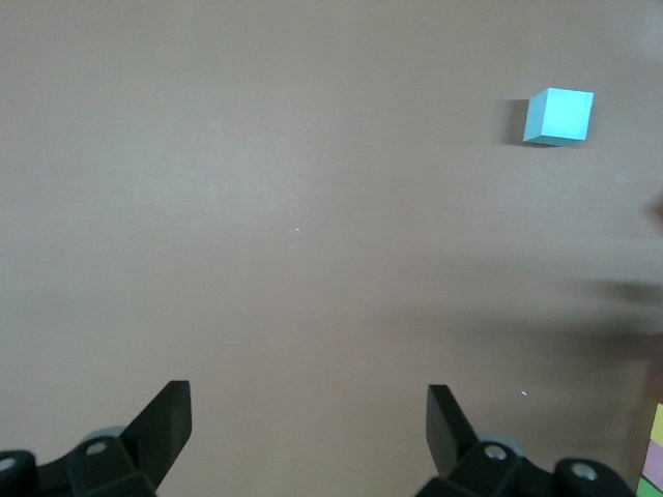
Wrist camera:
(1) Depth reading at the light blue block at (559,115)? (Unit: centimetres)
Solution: 52.7
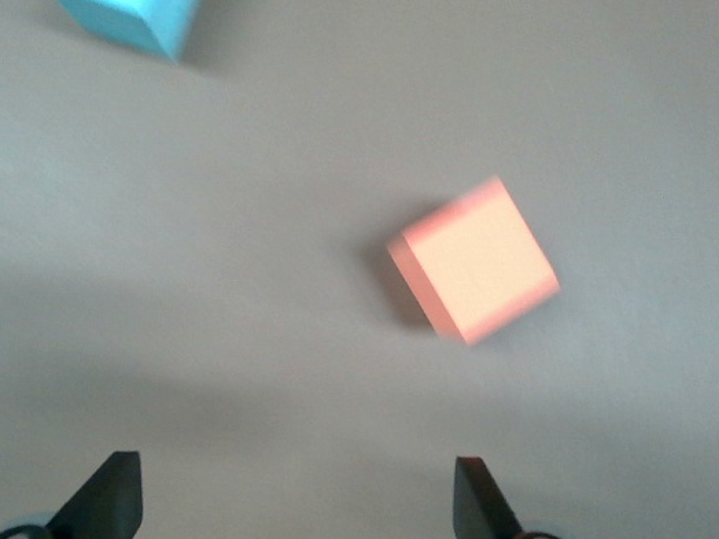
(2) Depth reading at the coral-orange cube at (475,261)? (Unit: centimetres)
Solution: 27.3
